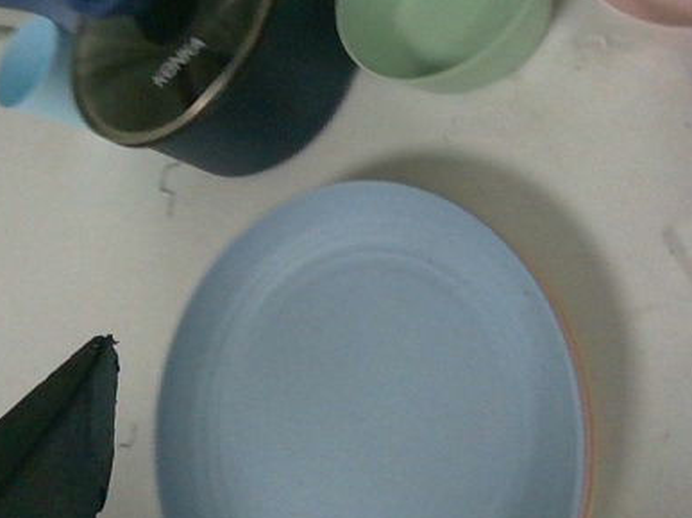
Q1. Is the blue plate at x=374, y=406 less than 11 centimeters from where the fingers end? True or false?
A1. False.

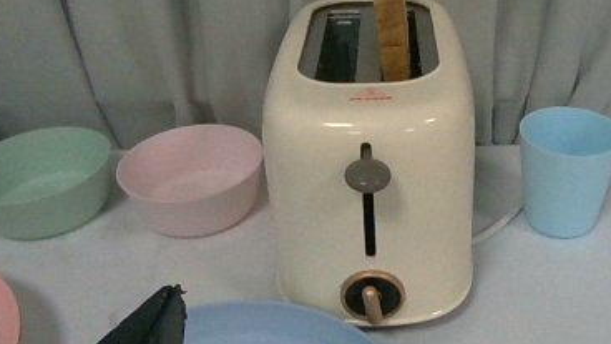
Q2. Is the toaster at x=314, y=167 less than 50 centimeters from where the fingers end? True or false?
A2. True.

